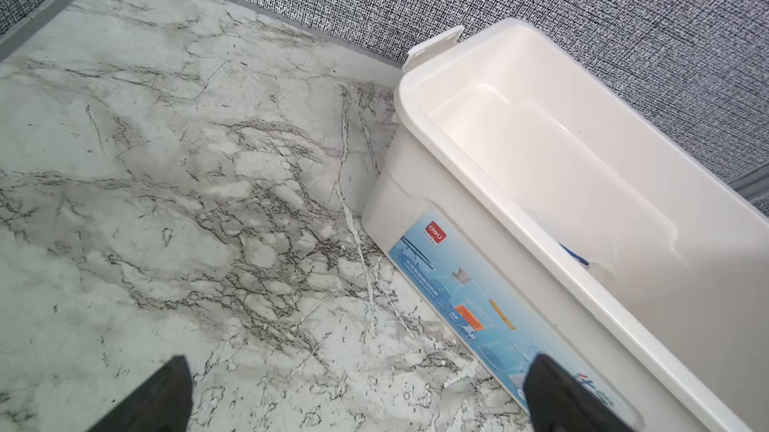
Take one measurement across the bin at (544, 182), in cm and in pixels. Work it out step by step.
Real size: about 24.9 cm
Opposite edges: (512, 395), (700, 166)
Size in the image = sqrt((700 - 512)^2 + (395 - 166)^2) = 296 px
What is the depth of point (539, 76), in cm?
35.6
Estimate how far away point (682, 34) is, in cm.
50.5
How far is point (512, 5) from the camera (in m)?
0.506
